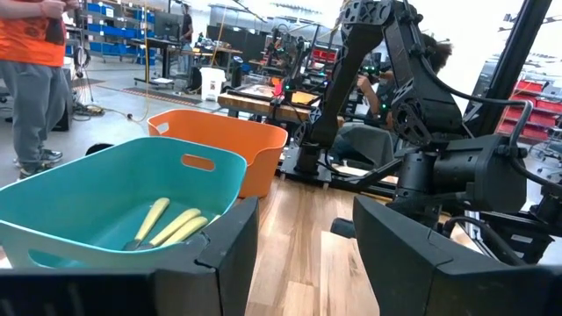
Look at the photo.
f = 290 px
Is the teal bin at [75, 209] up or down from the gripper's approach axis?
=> Down.
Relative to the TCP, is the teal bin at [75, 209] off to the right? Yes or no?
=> No.
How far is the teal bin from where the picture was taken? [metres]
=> 0.348m.
